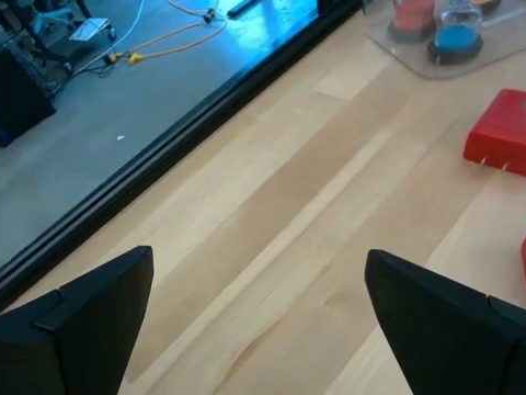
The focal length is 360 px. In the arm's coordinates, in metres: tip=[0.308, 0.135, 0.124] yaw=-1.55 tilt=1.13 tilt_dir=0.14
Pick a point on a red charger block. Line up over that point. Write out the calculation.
Red charger block: pixel (514, 132)
Spot straight below the gripper: (302, 390)
Gap right in the image ≈ 0.170 m
Gap up in the image ≈ 0.139 m
Image right, in the arm's axes = (cos(yaw), sin(yaw)) = (cos(-1.55), sin(-1.55)) = (0.021, -1.000)
Image up, in the arm's axes = (-sin(yaw), cos(yaw)) = (1.000, 0.021)
Move = gap right × image right + gap up × image up = 0.170 × (0.021, -1.000) + 0.139 × (1.000, 0.021) = (0.143, -0.167) m
Goal = tip + move = (0.308, 0.135) + (0.143, -0.167) = (0.451, -0.032) m
Length of the move = √(0.143² + (-0.167)²) = 0.220 m
Lined up already (within 0.02 m)? 0.220 ≥ 0.02, so no
